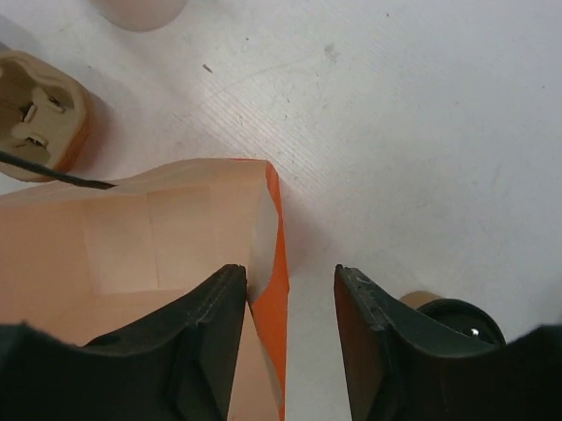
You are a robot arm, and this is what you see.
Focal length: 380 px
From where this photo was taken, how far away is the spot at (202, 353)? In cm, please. 7.5 centimetres
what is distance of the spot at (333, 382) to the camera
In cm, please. 41.2 centimetres
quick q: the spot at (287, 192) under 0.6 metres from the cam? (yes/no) yes
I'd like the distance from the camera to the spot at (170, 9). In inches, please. 14.7 inches
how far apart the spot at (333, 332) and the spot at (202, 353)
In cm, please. 35.6 centimetres
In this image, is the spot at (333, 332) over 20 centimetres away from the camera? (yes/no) yes
